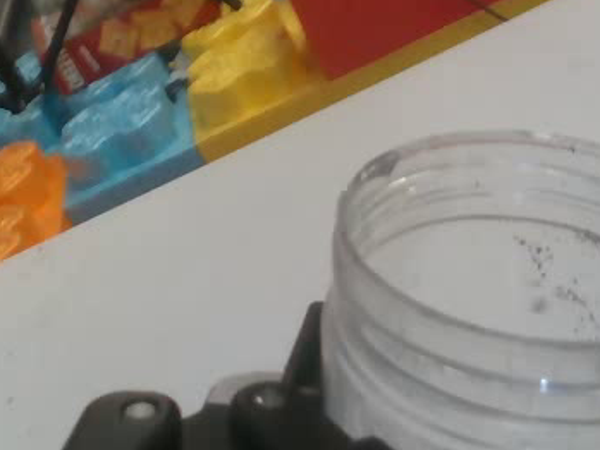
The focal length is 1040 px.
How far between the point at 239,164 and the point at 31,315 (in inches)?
6.94

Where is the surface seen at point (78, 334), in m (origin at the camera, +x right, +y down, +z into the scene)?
(-0.137, 0.067, 0.646)

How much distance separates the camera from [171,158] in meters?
1.01

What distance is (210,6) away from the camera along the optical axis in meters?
1.15

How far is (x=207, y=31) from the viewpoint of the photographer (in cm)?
113.2

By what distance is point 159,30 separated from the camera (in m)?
1.14

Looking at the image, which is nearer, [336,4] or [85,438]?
[85,438]

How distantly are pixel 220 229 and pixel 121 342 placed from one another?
0.10 m

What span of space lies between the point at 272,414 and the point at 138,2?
1.06 meters

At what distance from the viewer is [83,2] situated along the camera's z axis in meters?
1.13

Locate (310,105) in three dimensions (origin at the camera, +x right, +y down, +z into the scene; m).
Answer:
(0.010, -0.117, 1.009)

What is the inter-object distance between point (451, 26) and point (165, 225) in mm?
413

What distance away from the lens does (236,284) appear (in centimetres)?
62.3

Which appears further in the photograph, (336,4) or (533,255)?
(336,4)

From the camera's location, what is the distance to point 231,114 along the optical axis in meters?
1.01

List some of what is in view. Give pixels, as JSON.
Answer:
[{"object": "jar", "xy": [538, 315]}]

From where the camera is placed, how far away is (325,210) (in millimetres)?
648

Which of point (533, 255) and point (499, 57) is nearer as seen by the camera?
point (533, 255)
